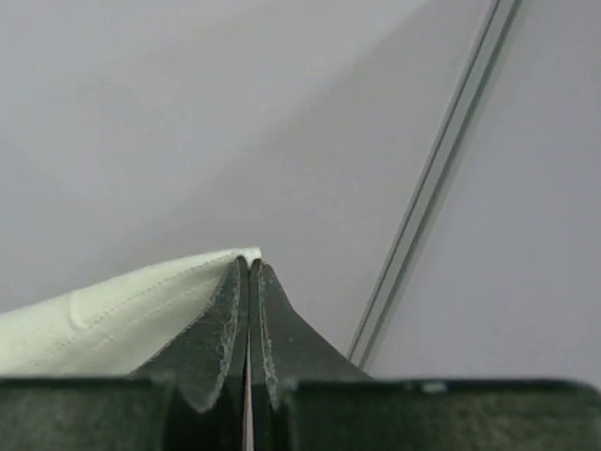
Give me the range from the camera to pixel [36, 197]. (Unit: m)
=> 0.662
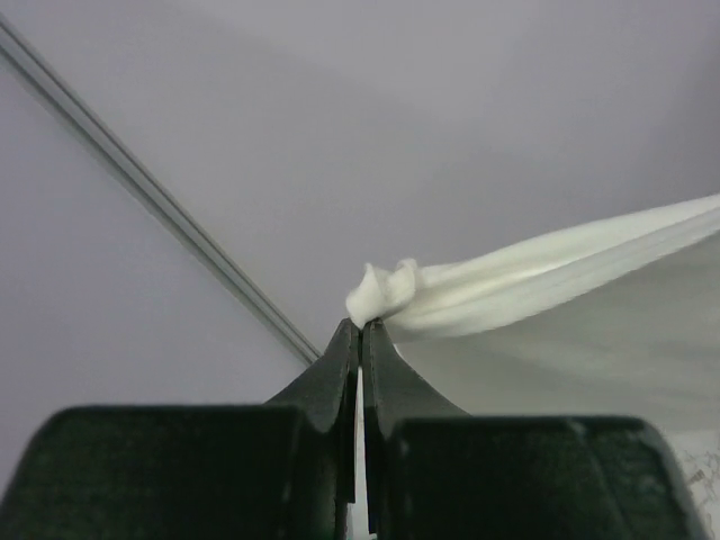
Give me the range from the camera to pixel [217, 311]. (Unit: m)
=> 0.712
